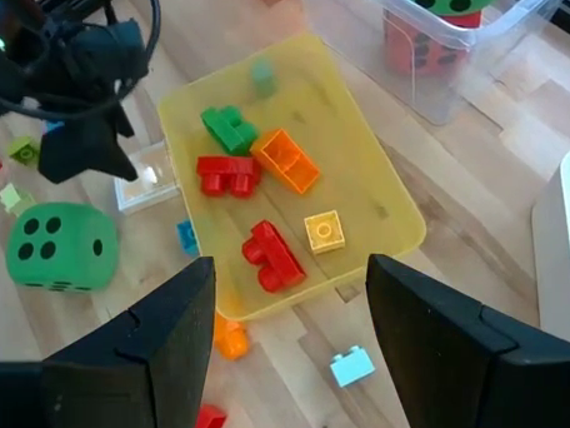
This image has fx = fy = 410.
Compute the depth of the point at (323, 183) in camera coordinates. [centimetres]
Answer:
The depth of the point at (323, 183) is 43.4 cm.
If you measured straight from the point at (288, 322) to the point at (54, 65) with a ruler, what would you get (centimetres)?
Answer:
Measured point to point, the point at (288, 322) and the point at (54, 65) are 29.9 cm apart.
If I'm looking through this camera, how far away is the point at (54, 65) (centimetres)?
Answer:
The scene depth at the point at (54, 65) is 31.0 cm.
